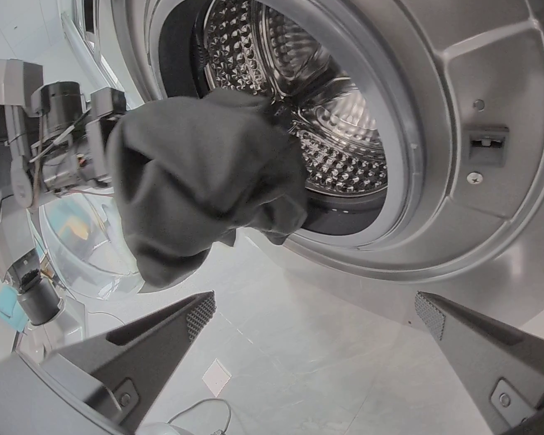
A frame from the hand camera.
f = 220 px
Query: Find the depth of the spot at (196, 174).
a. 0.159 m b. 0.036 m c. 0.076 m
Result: a
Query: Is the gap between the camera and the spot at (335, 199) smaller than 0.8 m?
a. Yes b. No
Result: a
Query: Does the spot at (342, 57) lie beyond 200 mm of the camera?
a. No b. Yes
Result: a
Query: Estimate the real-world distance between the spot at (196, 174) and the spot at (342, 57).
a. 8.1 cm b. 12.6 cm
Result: b
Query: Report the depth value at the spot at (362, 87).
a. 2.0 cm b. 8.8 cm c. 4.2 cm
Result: b
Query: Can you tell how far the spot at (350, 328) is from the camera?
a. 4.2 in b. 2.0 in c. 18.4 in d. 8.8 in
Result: c
